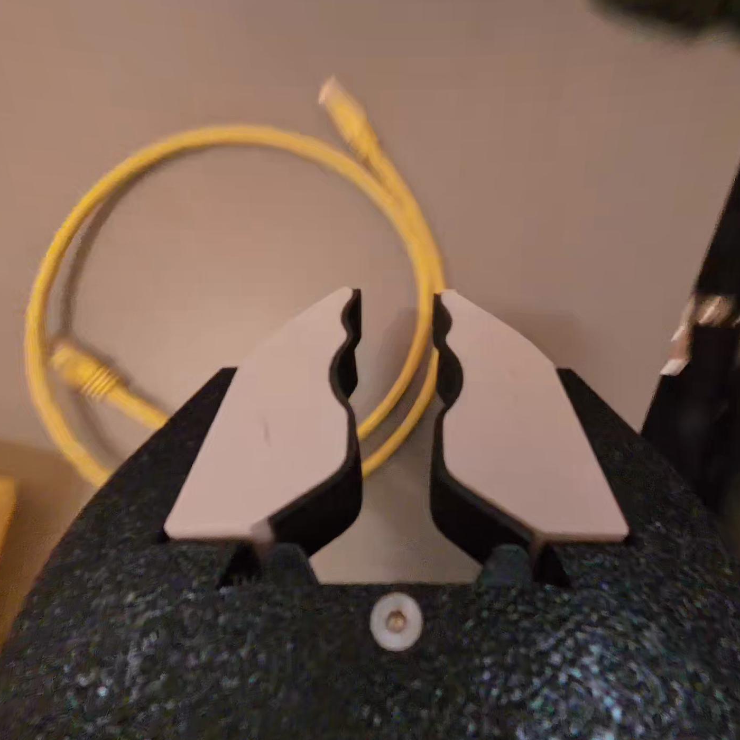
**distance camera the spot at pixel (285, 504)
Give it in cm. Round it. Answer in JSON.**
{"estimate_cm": 7}

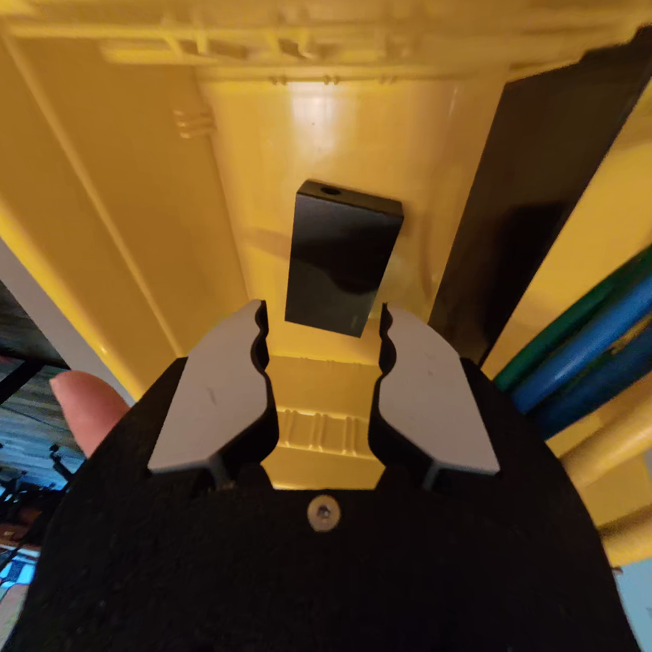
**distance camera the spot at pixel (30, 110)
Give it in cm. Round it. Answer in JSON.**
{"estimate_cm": 6}

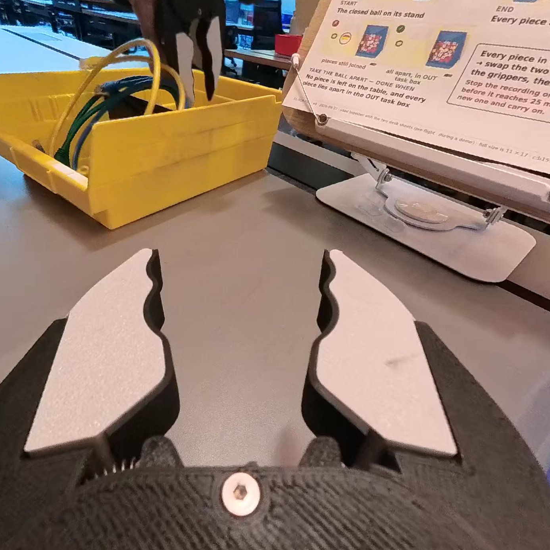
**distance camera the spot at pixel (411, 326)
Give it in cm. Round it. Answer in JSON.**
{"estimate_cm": 9}

